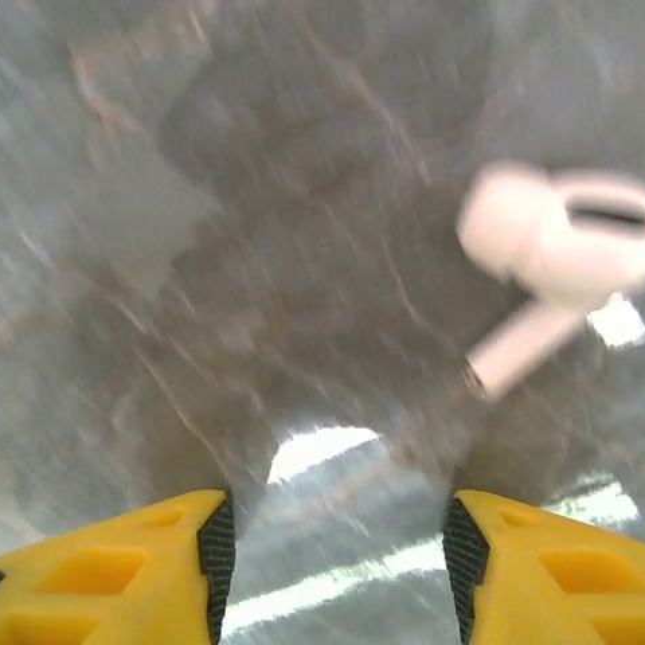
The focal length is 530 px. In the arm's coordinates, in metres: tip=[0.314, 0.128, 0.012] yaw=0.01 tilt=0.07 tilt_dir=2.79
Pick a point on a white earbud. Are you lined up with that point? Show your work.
White earbud: pixel (579, 235)
Spot straight below the gripper: (343, 515)
Error right in the image ≈ 0.027 m
Error up in the image ≈ 0.055 m
Image right, in the arm's axes = (cos(yaw), sin(yaw)) = (cos(0.01), sin(0.01)) = (1.000, 0.010)
Image up, in the arm's axes = (-sin(yaw), cos(yaw)) = (-0.010, 1.000)
Move = error right × image right + error up × image up = 0.027 × (1.000, 0.010) + 0.055 × (-0.010, 1.000) = (0.026, 0.055) m
Goal = tip + move = (0.314, 0.128) + (0.026, 0.055) = (0.340, 0.183) m
Distance to move = √(0.026² + 0.055²) = 0.061 m
Lined up (within 0.02 m)? 0.061 ≥ 0.02, so no
